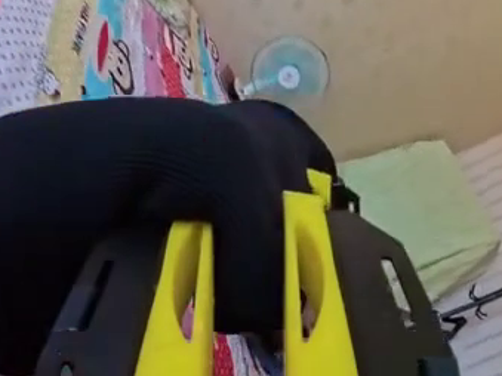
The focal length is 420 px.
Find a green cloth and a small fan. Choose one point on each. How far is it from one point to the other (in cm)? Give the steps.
Green cloth: pixel (421, 197), depth ≈ 246.7 cm
Small fan: pixel (282, 68), depth ≈ 174.6 cm
Difference in the image plane ≈ 105.7 cm
Depth difference = 246.7 − 174.6 = 72.1 cm
Distance = √(difference in the image plane² + depth difference²) = √(105.7² + 72.1²) = 127.9 cm
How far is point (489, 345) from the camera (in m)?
2.234
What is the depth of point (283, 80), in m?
1.763
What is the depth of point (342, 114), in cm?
237.2
